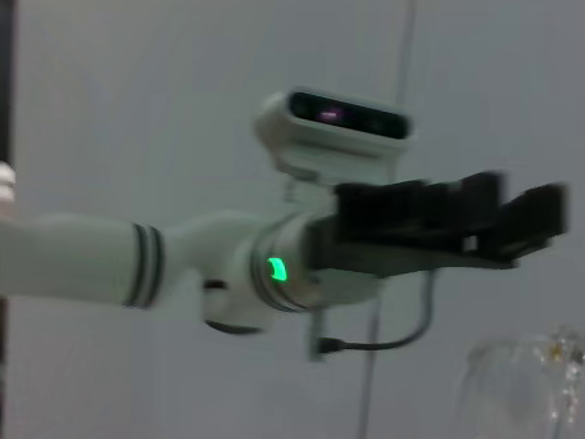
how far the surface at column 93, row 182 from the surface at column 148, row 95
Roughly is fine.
105 millimeters.
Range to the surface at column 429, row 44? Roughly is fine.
787 millimeters.
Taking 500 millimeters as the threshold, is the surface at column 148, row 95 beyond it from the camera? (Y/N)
Y.
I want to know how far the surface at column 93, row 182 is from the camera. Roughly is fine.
794 millimeters.
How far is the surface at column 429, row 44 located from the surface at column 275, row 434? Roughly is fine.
447 millimeters.
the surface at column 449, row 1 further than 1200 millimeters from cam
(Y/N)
N.
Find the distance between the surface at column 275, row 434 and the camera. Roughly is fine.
856 millimeters.
